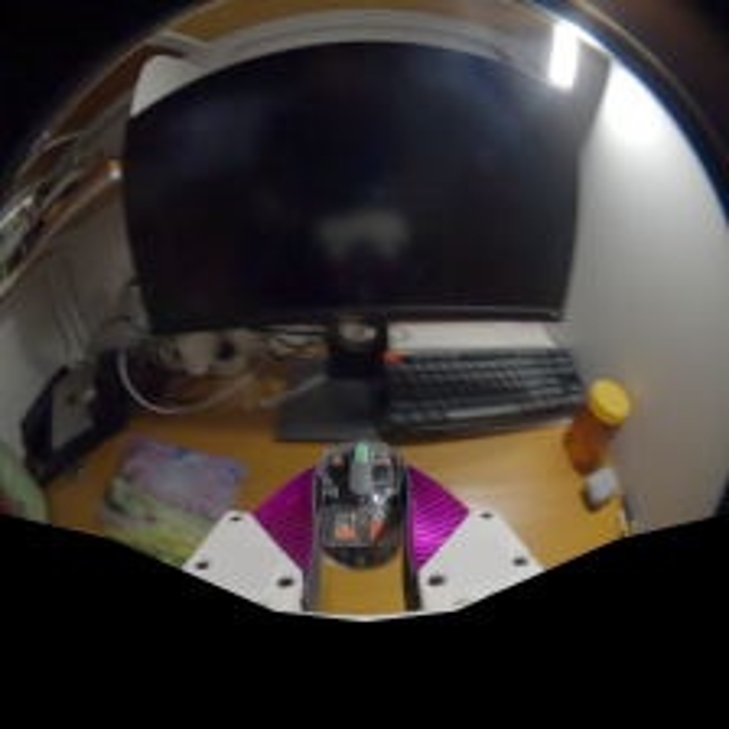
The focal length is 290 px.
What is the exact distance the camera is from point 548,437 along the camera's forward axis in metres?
0.378

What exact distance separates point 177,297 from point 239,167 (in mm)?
171

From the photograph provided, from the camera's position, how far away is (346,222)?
10.03 inches

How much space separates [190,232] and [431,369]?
37.2cm

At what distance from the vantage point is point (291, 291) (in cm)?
29.1

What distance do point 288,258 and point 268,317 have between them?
2.82 inches

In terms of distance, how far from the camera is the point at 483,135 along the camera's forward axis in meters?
0.196

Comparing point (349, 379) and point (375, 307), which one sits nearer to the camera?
point (375, 307)

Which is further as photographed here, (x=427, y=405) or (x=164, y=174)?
(x=427, y=405)

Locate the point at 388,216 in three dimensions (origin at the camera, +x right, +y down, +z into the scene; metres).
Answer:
(0.023, -0.144, 0.252)

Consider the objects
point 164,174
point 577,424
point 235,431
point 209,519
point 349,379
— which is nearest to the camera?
point 164,174

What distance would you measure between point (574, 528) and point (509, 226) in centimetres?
39.3

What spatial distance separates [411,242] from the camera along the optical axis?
0.876 feet

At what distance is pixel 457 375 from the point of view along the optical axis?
41.0cm

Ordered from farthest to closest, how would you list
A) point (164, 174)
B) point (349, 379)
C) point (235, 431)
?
point (349, 379), point (235, 431), point (164, 174)

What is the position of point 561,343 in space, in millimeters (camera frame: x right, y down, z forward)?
(390, -40, 466)

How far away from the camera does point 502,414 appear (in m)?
0.373

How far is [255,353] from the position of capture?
1.870 ft

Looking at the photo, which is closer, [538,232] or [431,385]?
[538,232]

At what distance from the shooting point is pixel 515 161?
0.208 m

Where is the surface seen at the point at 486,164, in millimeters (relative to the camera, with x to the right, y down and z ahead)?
(124, -203, 216)

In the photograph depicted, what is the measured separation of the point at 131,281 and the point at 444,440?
2.321 feet

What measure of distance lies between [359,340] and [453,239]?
248 millimetres
